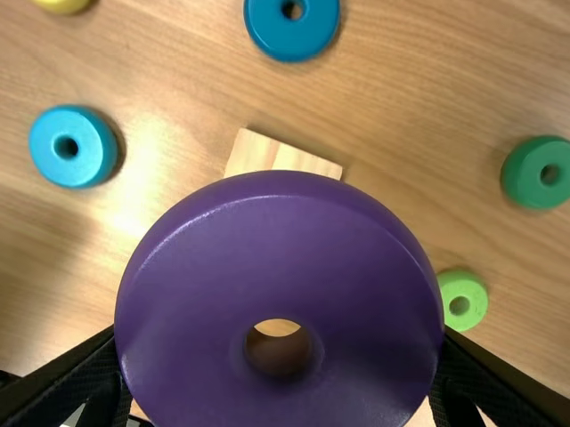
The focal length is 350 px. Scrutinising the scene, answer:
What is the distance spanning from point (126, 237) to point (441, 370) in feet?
0.879

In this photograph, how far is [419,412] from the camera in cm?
33.4

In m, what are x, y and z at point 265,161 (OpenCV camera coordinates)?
(-0.010, -0.040, 0.259)

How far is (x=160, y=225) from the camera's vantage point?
7.3 centimetres

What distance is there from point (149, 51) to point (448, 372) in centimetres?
27.6

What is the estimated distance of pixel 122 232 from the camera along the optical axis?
0.950 ft

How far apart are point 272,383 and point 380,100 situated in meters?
0.241

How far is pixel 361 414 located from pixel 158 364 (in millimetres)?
48

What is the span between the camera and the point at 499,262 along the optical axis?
30.0cm

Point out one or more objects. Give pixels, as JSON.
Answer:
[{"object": "light green ring", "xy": [479, 298]}, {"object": "dark green ring", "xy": [521, 180]}, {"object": "purple ring", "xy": [278, 231]}]

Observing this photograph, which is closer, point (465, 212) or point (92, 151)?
point (92, 151)

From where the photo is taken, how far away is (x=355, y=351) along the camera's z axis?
76 millimetres

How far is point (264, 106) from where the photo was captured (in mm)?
268

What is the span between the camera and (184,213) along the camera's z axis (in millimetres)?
70

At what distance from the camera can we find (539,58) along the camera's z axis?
0.261 metres

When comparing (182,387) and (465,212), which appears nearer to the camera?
(182,387)

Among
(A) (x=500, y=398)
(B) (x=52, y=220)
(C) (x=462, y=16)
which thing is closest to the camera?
(A) (x=500, y=398)

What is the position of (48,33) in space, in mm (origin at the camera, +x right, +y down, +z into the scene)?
(-172, -136, 254)
